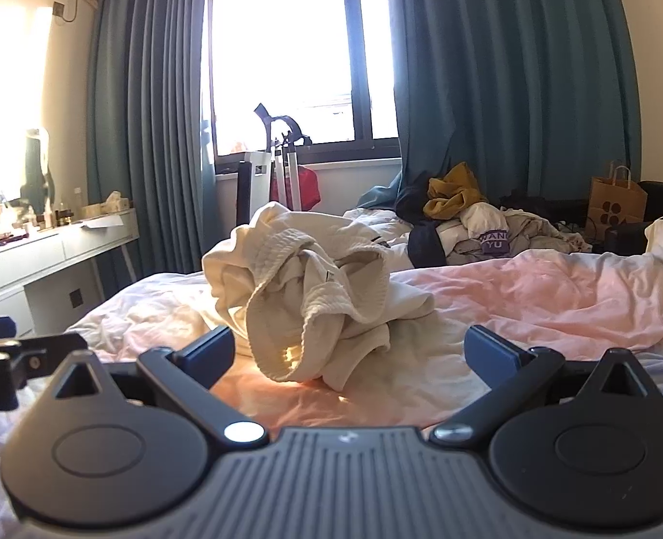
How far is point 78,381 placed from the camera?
0.07 meters

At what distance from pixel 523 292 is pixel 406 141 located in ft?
3.54

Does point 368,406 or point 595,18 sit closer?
point 368,406

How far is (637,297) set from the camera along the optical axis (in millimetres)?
426

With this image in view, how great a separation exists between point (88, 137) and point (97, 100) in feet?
0.78

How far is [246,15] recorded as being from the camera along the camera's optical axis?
1.67 meters

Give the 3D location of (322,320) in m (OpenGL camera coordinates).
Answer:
(-0.010, -0.056, -0.398)

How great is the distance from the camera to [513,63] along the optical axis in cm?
133.1

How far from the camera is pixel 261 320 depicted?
0.43 metres

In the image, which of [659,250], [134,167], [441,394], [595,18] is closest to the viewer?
[441,394]

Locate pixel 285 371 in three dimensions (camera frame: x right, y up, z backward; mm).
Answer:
(-56, -124, -420)

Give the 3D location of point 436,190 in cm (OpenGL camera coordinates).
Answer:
(39.6, 29.7, -129.7)

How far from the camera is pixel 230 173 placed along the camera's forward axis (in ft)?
5.94

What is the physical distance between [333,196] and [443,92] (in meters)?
0.71

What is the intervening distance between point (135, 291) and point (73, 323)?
1.43 meters

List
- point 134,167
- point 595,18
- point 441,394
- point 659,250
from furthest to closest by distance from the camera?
point 134,167, point 595,18, point 659,250, point 441,394

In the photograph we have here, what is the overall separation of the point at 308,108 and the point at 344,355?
1676mm

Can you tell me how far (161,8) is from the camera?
1.52 meters

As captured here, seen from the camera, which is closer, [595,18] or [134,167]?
[595,18]

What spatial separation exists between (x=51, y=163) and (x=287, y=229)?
6.286 feet

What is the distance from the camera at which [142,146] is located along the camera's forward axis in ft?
5.70

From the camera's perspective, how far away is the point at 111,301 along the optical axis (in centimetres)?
65.2
